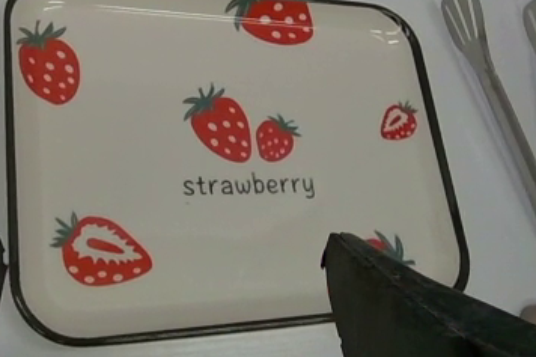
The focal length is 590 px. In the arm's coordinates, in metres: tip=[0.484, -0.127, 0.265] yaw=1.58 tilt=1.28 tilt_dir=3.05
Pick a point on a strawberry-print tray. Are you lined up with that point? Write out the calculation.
Strawberry-print tray: at (201, 131)
Going straight down, the gripper lands at: (58, 339)
Error right in the image ≈ 0.095 m
Error up in the image ≈ 0.153 m
Image right, in the arm's axes = (cos(yaw), sin(yaw)) = (cos(1.58), sin(1.58)) = (-0.009, 1.000)
Image up, in the arm's axes = (-sin(yaw), cos(yaw)) = (-1.000, -0.009)
Move = error right * image right + error up * image up = 0.095 * (-0.009, 1.000) + 0.153 * (-1.000, -0.009) = (-0.154, 0.094) m
New position = tip + move = (0.484, -0.127) + (-0.154, 0.094) = (0.330, -0.033) m
Length of the move = sqrt((-0.154)^2 + 0.094^2) = 0.180 m
Lined up (within 0.02 m)? 0.180 >= 0.02, so no
